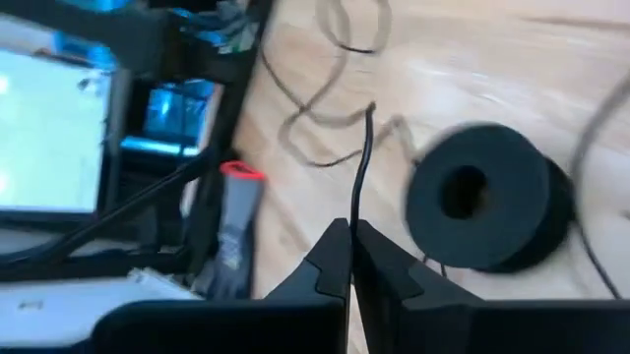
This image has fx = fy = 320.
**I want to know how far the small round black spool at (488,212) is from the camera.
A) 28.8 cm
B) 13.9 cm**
B

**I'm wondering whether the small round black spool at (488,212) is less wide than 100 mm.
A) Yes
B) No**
A

